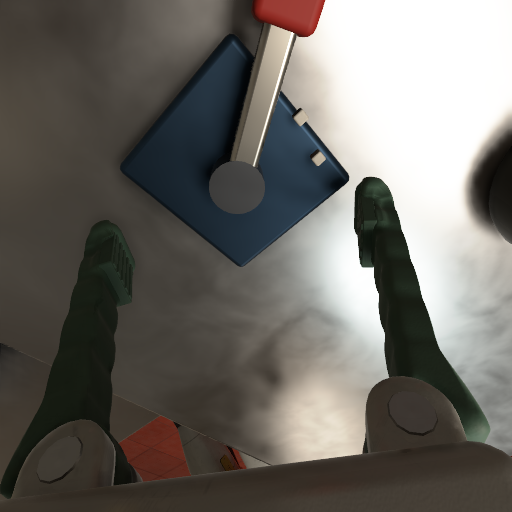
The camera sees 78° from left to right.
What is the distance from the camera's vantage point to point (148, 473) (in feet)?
7.708

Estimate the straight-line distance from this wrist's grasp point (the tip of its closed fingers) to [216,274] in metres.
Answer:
0.065

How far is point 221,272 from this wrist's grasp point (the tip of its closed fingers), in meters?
0.063

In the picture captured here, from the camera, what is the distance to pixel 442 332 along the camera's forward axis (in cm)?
27.5

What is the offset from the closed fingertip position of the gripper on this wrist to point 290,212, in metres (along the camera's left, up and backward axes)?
(-0.030, 0.008, -0.012)

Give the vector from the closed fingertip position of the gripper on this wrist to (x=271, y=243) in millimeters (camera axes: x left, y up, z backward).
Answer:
(-19, -9, -25)

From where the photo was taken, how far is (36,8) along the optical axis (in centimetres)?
14.3

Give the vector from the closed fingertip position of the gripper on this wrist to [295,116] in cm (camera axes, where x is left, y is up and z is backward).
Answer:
(-2.8, 5.0, 2.3)

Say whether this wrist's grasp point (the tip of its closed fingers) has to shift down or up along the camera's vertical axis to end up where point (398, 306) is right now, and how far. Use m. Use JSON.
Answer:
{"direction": "down", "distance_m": 0.032}

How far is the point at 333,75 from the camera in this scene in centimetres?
16.2

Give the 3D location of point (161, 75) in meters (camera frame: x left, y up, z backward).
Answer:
(0.047, 0.091, -0.159)

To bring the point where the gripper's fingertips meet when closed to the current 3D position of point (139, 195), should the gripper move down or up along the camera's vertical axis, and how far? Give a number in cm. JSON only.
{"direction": "up", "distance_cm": 2.0}

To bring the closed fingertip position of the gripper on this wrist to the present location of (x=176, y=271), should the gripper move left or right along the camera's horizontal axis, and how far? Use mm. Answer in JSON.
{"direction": "left", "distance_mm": 48}

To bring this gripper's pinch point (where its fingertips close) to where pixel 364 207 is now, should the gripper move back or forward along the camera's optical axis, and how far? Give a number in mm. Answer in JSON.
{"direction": "back", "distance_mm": 32}

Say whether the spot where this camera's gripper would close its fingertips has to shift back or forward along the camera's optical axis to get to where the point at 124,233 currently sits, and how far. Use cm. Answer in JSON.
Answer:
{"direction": "forward", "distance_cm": 3.2}

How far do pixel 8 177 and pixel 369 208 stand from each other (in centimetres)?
20.1

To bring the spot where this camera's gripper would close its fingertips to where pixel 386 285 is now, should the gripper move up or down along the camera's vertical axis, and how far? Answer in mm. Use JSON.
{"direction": "down", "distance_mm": 27}

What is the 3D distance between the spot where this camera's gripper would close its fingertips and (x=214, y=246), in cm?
3.2

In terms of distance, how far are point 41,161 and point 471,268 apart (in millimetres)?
296

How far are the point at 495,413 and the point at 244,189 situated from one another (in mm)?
397
